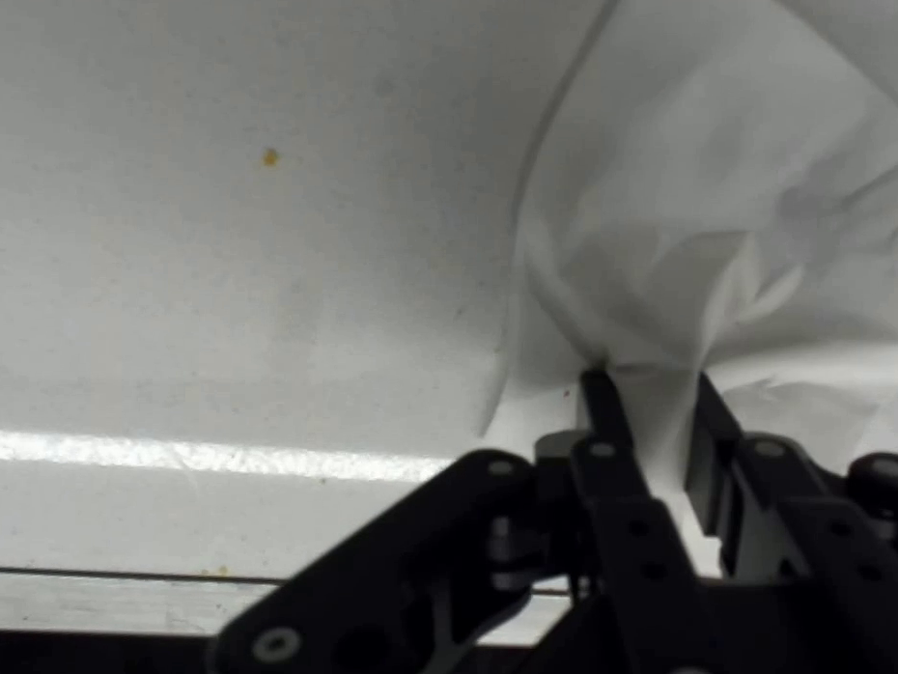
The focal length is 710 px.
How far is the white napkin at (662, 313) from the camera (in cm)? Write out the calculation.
Real size ≈ 10.8 cm
Edge pixels: (539, 434), (884, 96)
Size in pixels = √((884 - 539)² + (434 - 96)²) = 483 px
Depth = focal length · real size / size in pixels = 710 · 10.8 / 483 = 15.9 cm
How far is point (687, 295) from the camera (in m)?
0.160
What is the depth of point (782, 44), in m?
0.149
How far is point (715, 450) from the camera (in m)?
0.136
